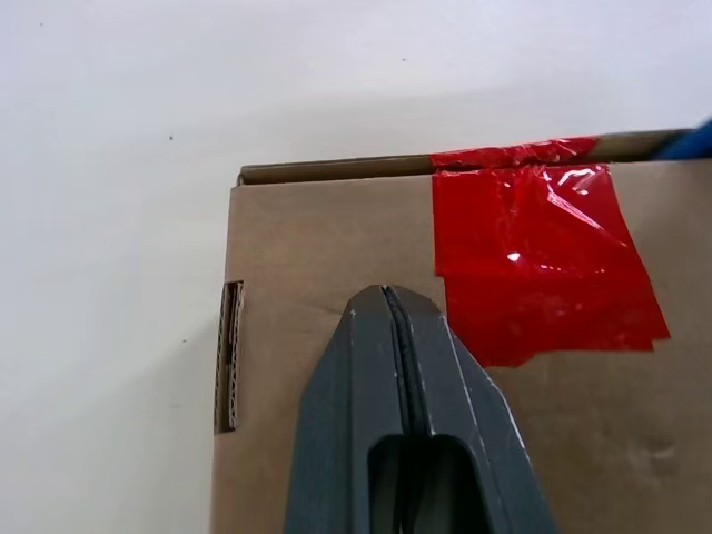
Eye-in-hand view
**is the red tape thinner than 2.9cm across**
no

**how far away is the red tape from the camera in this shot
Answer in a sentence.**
The red tape has a depth from the camera of 10.1cm.

